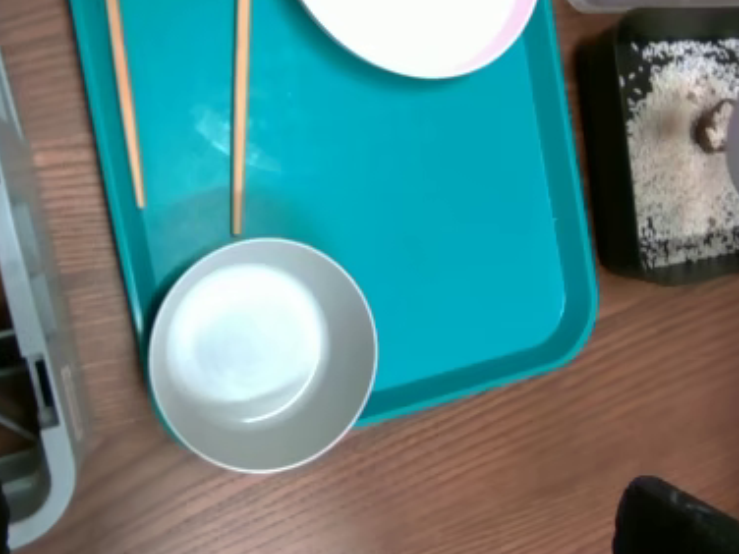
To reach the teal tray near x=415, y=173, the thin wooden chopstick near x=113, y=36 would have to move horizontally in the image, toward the right.
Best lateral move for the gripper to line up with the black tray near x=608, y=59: right.
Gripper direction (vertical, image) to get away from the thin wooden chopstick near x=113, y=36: down.
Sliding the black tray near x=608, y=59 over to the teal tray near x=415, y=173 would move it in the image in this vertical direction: down.
